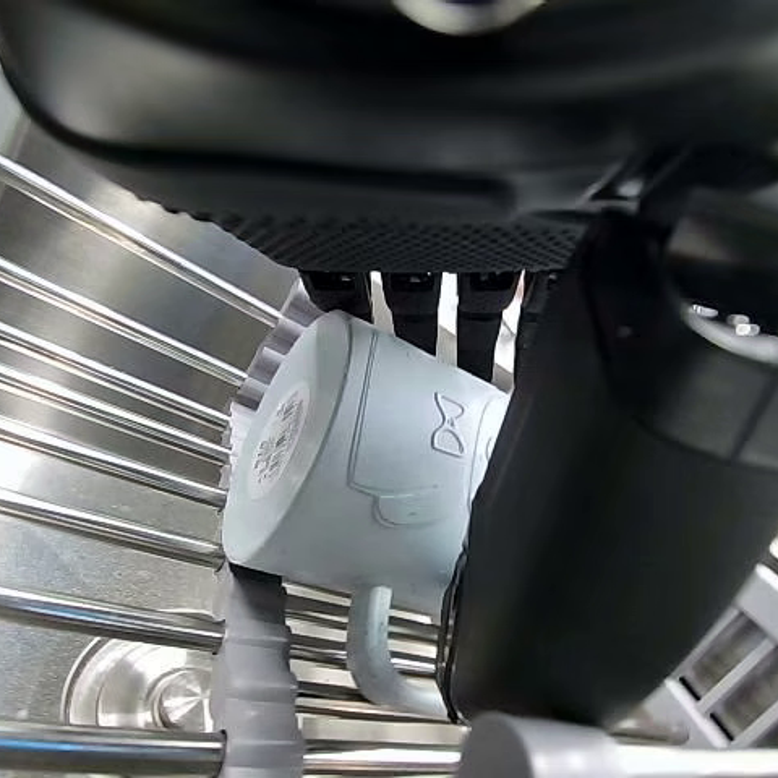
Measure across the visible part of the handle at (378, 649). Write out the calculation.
Actual span ≈ 2.8 cm
Endpoints: (353, 596), (407, 712)
Span in the image = sqrt((407 - 353)^2 + (712 - 596)^2) = 128 px
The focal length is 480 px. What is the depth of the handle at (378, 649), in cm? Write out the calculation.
Distance from the camera = focal length * actual span / span in the image = 480 * 2.8 / 128 = 10.5 cm
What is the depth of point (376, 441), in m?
0.093
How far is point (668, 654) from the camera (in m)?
0.057
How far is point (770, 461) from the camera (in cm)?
4.5
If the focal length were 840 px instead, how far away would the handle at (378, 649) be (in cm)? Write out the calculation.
Distance from the camera = focal length * actual span / span in the image = 840 * 2.8 / 128 = 18.4 cm
